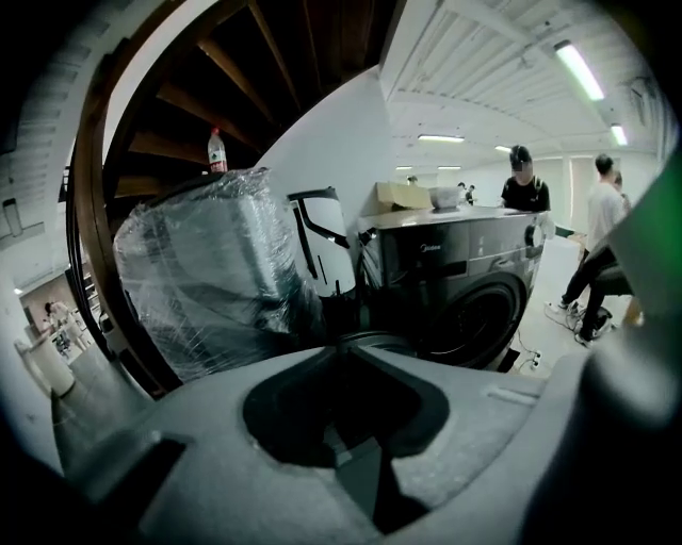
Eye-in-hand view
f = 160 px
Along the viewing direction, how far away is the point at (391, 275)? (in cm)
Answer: 34.9cm.
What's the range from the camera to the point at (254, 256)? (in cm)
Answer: The camera is 39.2cm from the point at (254, 256).
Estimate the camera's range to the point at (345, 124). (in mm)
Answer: Looks like 1314mm.
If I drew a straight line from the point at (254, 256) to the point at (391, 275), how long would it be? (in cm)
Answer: Best guess: 34.7cm.
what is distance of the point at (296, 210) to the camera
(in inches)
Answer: Maybe 42.6in.
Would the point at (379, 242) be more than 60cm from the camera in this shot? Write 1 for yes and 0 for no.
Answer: 0
